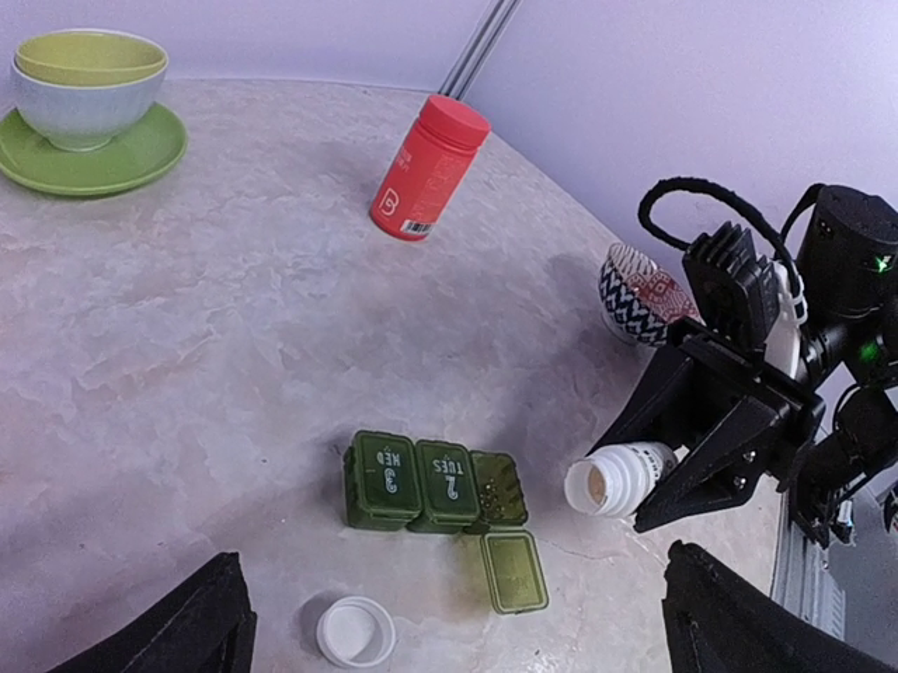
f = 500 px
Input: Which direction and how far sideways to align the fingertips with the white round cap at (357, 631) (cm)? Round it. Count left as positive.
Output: 4
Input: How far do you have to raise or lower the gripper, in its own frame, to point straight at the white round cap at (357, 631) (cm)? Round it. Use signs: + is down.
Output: 9
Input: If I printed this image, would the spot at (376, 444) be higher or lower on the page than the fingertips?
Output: higher
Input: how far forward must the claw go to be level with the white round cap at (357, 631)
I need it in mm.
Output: 40
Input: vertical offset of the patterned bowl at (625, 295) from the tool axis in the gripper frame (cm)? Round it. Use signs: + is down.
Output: 6
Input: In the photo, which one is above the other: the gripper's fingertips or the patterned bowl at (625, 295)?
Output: the patterned bowl at (625, 295)
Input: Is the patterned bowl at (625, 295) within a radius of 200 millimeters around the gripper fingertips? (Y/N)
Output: N
